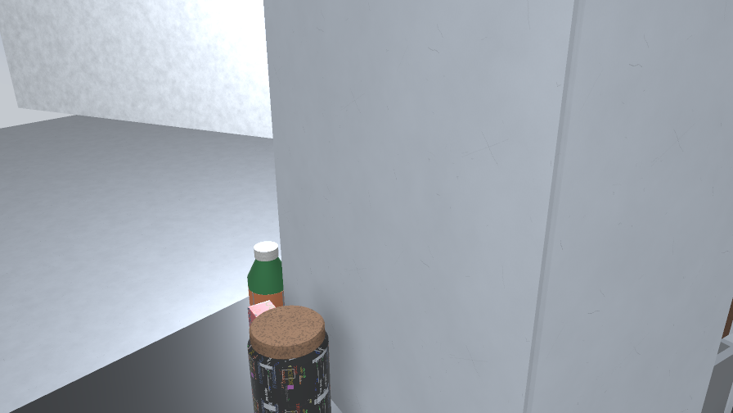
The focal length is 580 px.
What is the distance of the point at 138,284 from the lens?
85.86 inches

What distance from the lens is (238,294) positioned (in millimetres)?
2111

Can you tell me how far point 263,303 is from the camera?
70.4 centimetres

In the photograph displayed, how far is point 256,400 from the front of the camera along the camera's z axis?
0.58 metres

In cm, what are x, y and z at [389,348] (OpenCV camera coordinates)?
(2.1, 12.6, 51.3)

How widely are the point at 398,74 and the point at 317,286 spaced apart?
286 mm

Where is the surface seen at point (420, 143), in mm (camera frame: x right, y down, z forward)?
(38, -44, 409)

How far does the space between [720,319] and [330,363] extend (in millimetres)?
377

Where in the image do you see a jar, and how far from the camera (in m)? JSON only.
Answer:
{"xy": [290, 361], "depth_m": 0.549}

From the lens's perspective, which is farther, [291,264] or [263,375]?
[291,264]

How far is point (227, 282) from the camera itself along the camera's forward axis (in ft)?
7.20

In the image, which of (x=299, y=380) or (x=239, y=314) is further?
(x=239, y=314)

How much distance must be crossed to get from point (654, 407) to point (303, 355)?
0.31m

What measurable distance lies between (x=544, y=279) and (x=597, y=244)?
0.04 meters

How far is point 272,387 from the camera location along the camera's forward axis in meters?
0.56

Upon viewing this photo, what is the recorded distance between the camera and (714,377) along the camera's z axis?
1.849 ft

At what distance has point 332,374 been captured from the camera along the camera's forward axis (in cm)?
64.0

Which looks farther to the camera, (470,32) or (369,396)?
(369,396)
